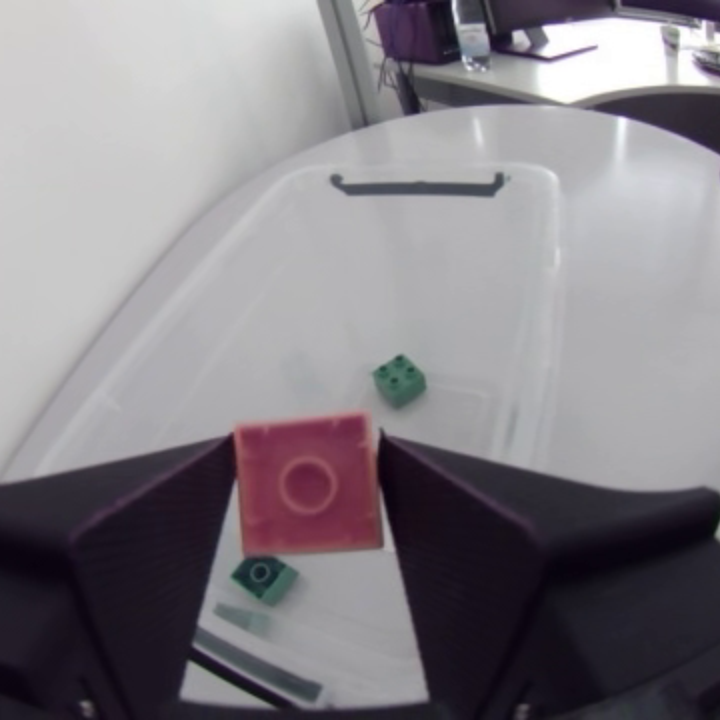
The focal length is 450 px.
Which has less clearance from the photo's top edge, the bright green brick at (265, 577) or the pink brick at (305, 459)?
the pink brick
If this photo were converted to a disparity image with closer points shown lighter, which would be lighter, the pink brick at (305, 459) or the bright green brick at (265, 577)?
the pink brick
If the camera moved only as far as the pink brick at (305, 459) is away, would it still fall short of the bright green brick at (265, 577)?
yes
